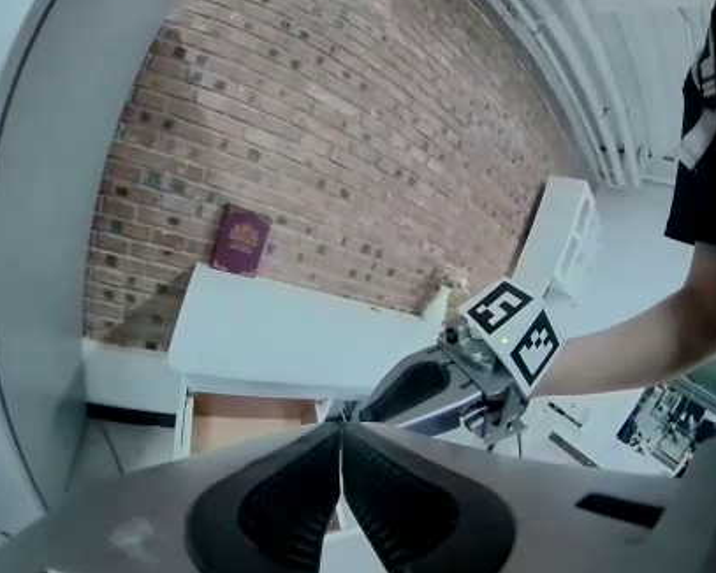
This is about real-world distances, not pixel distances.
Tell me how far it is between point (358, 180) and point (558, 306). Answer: roughly 190.6 centimetres
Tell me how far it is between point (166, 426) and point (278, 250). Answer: roughly 86.5 centimetres
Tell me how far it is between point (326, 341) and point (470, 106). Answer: roughly 129.1 centimetres
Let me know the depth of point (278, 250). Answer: Maybe 93.6 centimetres.
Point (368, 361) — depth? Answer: The depth is 64.0 centimetres.
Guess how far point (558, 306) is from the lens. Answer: Estimated at 187.6 centimetres.
